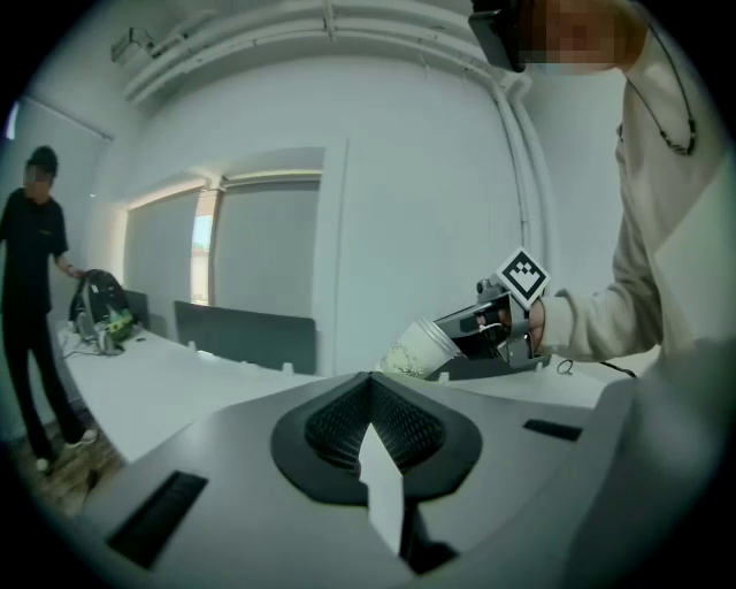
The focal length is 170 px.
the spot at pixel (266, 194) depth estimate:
81 centimetres
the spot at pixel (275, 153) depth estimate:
74 centimetres
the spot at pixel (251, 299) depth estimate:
84 centimetres
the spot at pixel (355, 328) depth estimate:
76 centimetres
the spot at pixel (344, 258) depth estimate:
76 centimetres
